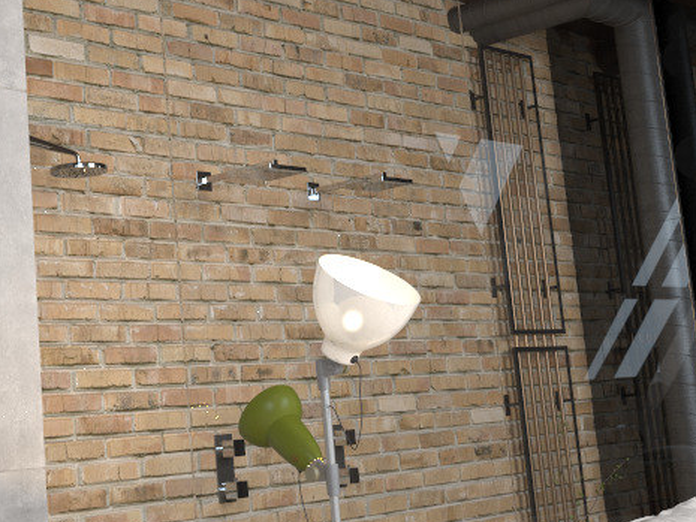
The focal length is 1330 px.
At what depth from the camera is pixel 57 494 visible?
4.36 m

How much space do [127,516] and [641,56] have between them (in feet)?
9.27

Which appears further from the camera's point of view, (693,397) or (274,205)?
(693,397)

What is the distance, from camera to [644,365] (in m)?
5.25

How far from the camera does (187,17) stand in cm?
364

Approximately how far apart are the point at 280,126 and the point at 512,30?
138cm

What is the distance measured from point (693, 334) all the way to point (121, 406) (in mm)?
2392

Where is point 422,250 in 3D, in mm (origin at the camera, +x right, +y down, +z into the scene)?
(236, -35, 4298)

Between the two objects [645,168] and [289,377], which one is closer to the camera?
[289,377]

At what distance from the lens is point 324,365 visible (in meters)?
3.31

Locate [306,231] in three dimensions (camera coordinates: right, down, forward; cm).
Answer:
(-12, -9, 389)

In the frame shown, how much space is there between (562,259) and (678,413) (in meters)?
0.92

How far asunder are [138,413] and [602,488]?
5.46 ft

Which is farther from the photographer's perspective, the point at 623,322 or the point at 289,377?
the point at 623,322

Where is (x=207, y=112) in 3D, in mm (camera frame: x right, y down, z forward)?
(-389, -410, 3644)

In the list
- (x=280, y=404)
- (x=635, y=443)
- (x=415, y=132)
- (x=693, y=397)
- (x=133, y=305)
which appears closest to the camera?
(x=280, y=404)

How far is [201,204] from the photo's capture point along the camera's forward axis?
11.7ft

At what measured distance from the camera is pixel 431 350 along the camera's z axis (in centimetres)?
426

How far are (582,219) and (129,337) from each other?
1.74m

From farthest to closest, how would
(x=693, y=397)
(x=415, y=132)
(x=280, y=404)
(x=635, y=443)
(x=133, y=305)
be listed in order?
(x=693, y=397) > (x=635, y=443) > (x=133, y=305) > (x=415, y=132) > (x=280, y=404)

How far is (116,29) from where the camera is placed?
484 cm

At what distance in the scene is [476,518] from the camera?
431 centimetres

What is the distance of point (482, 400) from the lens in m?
4.42
